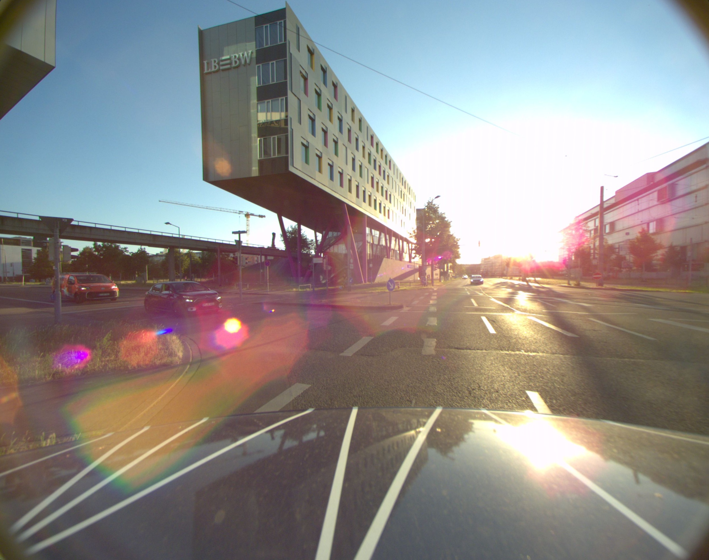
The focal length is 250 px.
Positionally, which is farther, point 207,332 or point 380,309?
point 380,309

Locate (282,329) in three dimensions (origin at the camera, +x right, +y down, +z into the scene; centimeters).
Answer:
(-239, 152, 813)

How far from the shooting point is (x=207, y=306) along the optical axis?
1045 cm

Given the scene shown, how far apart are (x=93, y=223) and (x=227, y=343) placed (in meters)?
33.8

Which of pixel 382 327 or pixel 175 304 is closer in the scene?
pixel 382 327

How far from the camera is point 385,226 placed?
52.6 m

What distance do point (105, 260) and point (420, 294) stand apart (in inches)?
2104

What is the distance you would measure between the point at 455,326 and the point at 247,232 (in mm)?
13674

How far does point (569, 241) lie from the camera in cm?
2397

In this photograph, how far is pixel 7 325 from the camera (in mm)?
9271

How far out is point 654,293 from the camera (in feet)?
52.2

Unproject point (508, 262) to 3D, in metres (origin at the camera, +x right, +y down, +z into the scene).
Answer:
(39.64, -5.29, 64.67)

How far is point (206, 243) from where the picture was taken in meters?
39.1

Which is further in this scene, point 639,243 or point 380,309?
point 639,243

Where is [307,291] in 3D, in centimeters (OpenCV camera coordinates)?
(-536, 100, 2735)

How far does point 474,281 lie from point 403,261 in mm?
28760

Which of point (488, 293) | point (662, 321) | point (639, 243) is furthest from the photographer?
point (639, 243)

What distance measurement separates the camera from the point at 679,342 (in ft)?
18.3

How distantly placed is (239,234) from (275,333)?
10.7m

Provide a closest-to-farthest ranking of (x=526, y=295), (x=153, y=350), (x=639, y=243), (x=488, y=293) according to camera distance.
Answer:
(x=153, y=350), (x=526, y=295), (x=488, y=293), (x=639, y=243)

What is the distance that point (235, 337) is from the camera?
24.0 feet

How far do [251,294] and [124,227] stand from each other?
1987 centimetres

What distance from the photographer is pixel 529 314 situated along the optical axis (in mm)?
9493
